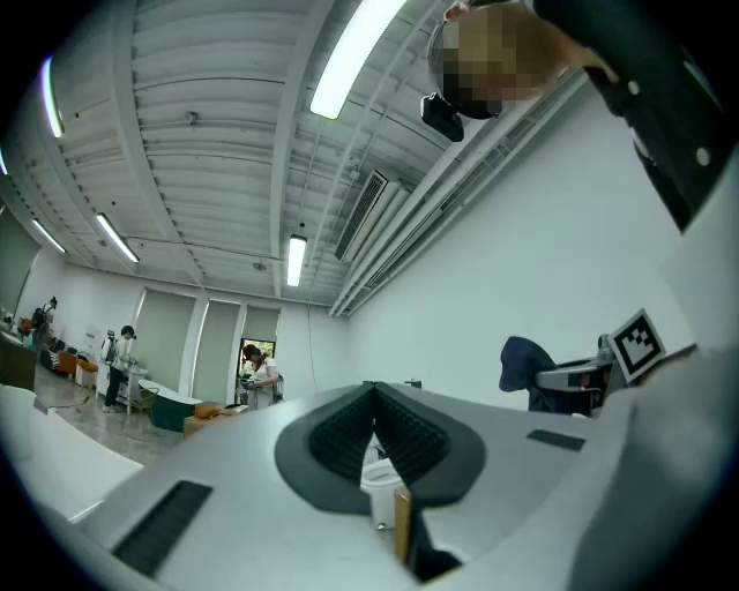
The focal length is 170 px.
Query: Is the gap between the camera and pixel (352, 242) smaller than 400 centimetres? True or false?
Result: true
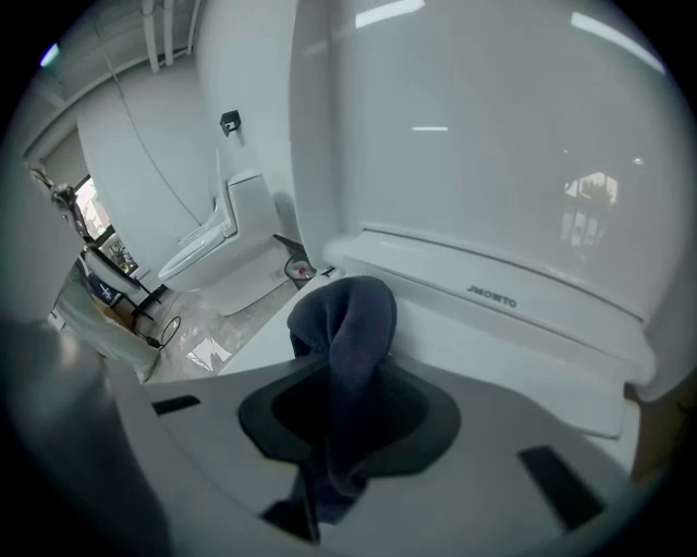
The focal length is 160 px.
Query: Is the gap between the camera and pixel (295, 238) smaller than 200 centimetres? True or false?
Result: true
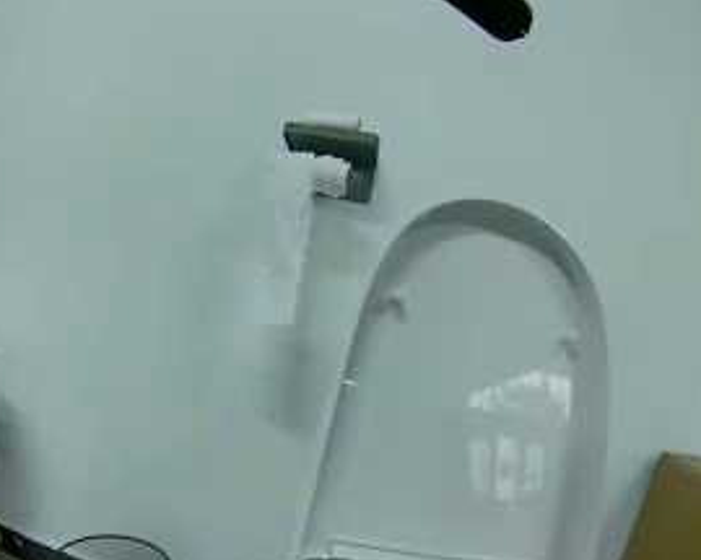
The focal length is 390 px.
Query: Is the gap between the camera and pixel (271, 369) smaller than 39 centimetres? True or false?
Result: false
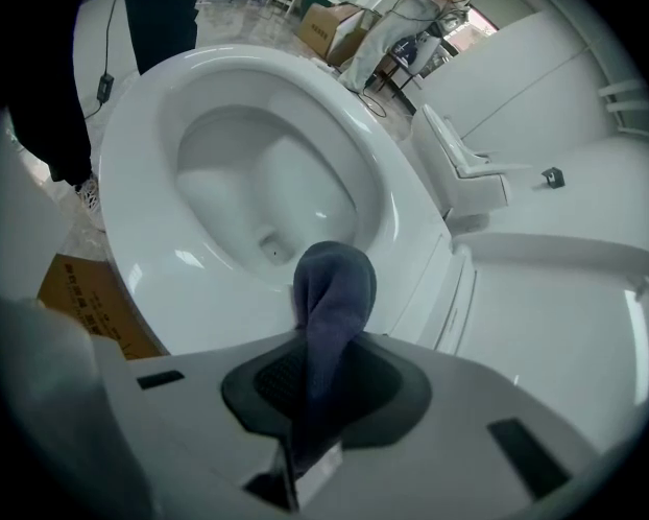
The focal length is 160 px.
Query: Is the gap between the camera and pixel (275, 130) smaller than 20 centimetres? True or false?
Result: false
